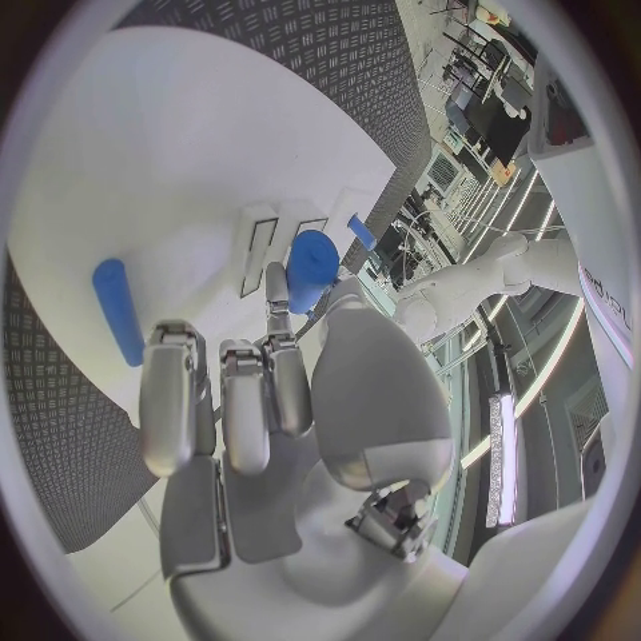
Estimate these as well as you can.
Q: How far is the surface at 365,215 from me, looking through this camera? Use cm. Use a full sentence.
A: The surface at 365,215 appears at a camera distance of 27.2cm.
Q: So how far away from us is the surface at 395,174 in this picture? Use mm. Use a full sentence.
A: From where the picture was taken, the surface at 395,174 is about 264mm away.
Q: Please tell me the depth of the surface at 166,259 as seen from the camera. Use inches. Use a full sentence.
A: The camera sees the surface at 166,259 at a depth of 2.8in.
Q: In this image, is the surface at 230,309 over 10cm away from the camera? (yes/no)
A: yes
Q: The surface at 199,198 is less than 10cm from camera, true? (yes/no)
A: yes
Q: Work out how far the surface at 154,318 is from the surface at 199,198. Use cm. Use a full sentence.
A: The surface at 154,318 and the surface at 199,198 sit about 6.2cm from each other.
